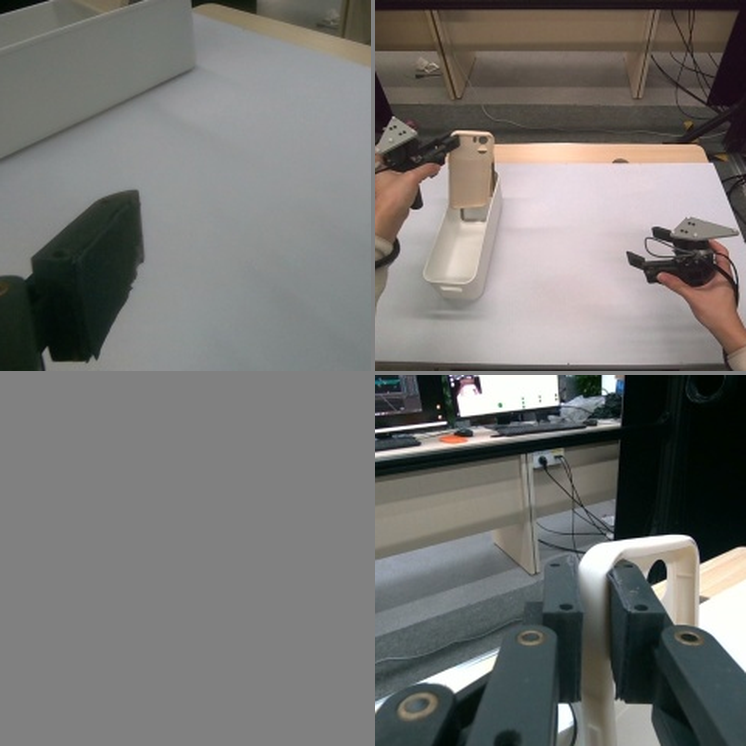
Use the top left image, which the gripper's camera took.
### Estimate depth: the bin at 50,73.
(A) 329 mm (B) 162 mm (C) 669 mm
(A) 329 mm

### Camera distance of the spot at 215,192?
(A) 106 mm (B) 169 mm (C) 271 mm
(C) 271 mm

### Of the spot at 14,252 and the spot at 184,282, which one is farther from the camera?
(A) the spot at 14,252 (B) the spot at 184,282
(A) the spot at 14,252

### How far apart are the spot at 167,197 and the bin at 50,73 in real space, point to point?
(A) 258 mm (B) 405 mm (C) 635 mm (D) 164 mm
(D) 164 mm

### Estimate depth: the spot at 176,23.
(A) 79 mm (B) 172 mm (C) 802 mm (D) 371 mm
(D) 371 mm

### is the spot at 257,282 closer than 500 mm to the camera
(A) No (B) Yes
(B) Yes

